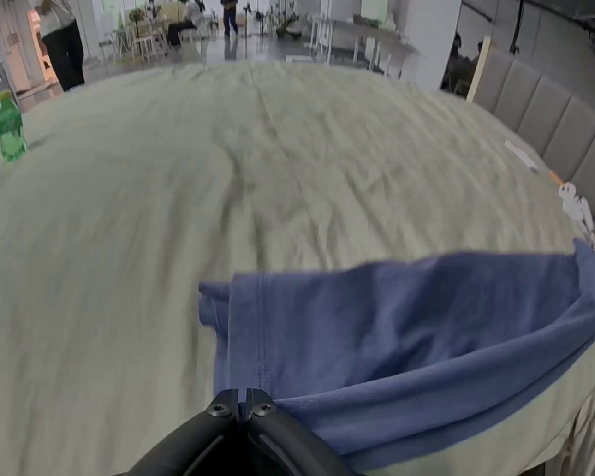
how far away is the point at (148,90) from the camera in this shot
(in cm)
Answer:
50.9 centimeters.
The point at (255,203) is less than 37 centimeters from camera, true?
Answer:
Yes.
i need the depth for the point at (62,341)
(in cm)
Answer:
12.0 centimeters.
